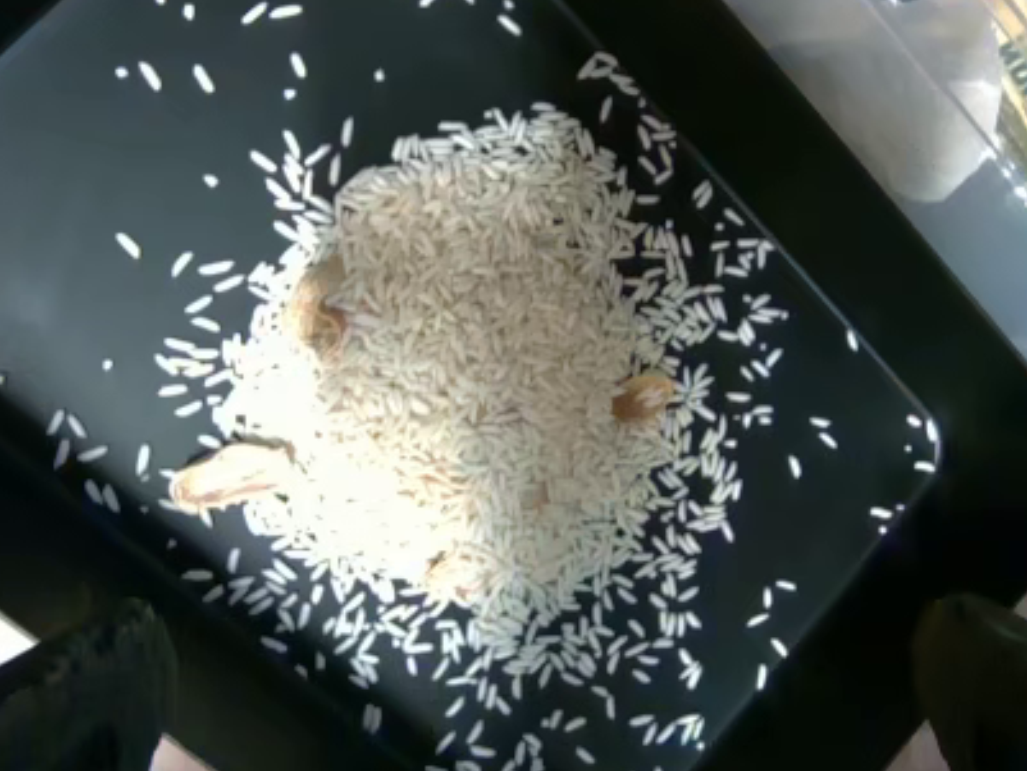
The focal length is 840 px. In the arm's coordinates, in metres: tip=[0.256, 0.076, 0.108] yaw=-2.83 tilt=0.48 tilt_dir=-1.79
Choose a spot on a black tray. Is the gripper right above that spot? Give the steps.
Black tray: at (21, 116)
Going straight down, the gripper lands at: (416, 463)
Offset right in the image ≈ -0.087 m
Offset up in the image ≈ 0.078 m
Image right, in the arm's axes = (cos(yaw), sin(yaw)) = (cos(-2.83), sin(-2.83)) = (-0.952, -0.307)
Image up, in the arm's axes = (-sin(yaw), cos(yaw)) = (0.307, -0.952)
Move = offset right · image right + offset up · image up = -0.087 · (-0.952, -0.307) + 0.078 · (0.307, -0.952) = (0.107, -0.048) m
Goal = tip + move = (0.256, 0.076) + (0.107, -0.048) = (0.363, 0.028) m
Length of the move = √(0.107² + (-0.048)²) = 0.117 m
Lined up (within 0.02 m)? 0.117 ≥ 0.02, so no
